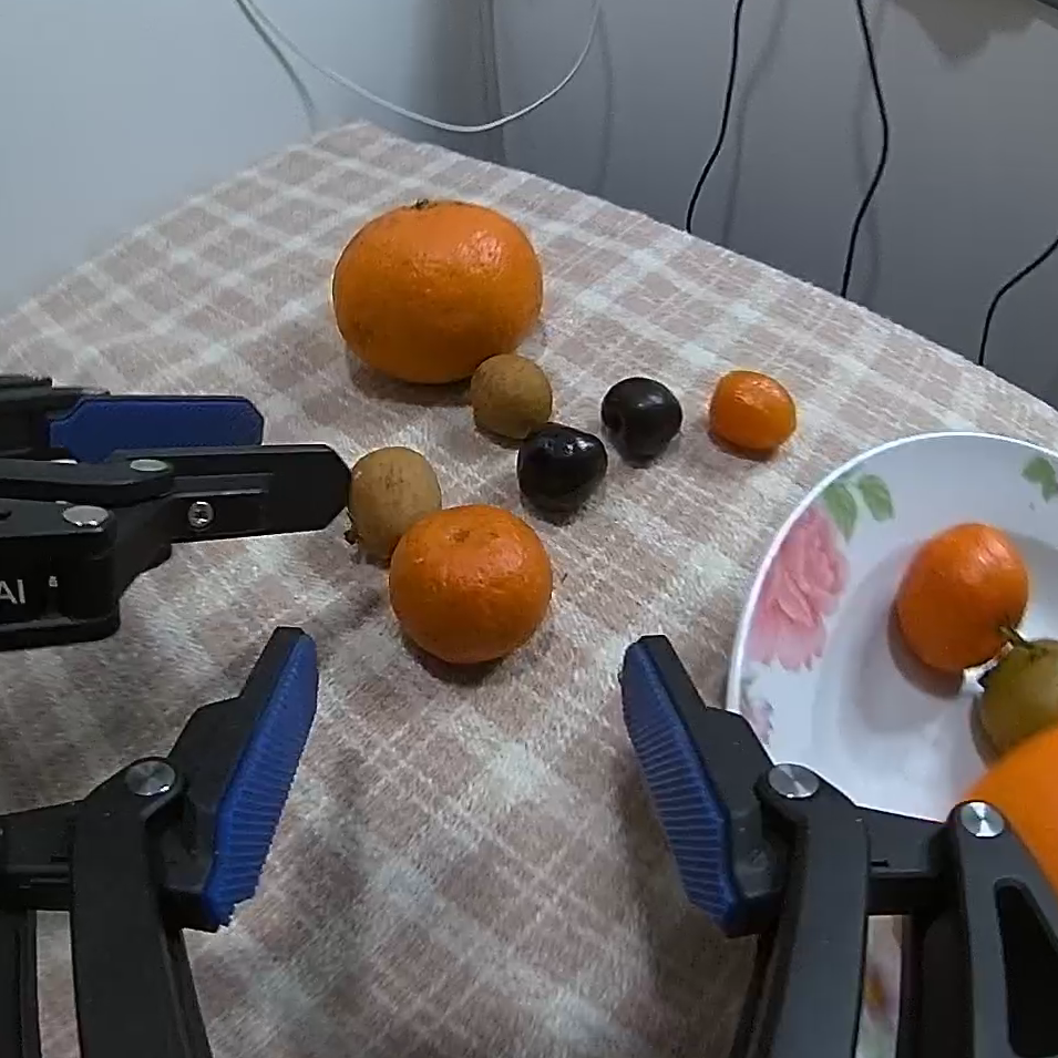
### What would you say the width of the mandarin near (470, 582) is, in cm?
3.9 centimeters

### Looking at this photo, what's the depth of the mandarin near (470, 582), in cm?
15.2 centimeters

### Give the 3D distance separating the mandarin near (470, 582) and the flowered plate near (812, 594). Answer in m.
0.081 meters

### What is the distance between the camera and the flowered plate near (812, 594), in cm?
14.4 centimeters

